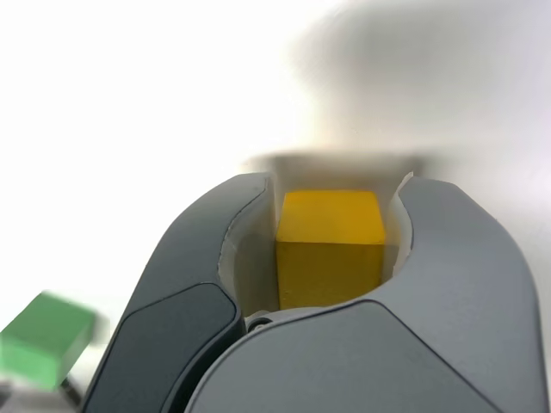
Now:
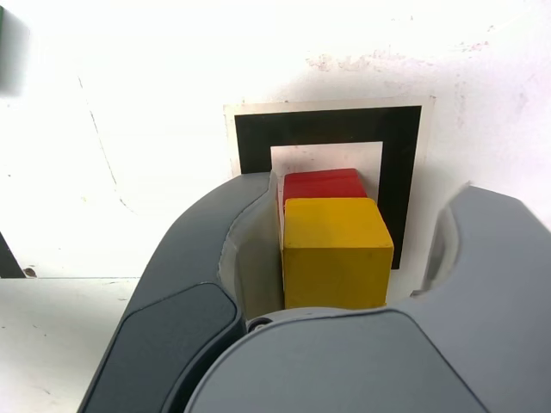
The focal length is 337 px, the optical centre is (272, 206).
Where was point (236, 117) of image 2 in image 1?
hidden
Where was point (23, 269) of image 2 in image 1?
out of view
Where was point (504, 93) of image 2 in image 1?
hidden
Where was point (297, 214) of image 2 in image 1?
moved
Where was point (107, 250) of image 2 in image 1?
out of view
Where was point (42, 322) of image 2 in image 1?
out of view
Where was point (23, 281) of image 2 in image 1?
out of view
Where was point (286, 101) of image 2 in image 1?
hidden
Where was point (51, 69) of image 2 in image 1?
hidden
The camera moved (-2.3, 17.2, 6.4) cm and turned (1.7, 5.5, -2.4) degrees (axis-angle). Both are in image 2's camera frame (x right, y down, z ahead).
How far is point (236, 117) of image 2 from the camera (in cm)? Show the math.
Match in image 1: hidden, so can't triangulate
Depth by eye ≈ 18.0 cm
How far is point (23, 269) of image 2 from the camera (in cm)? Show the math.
Match in image 1: out of view, so can't triangulate
Depth by eye ≈ 24.1 cm
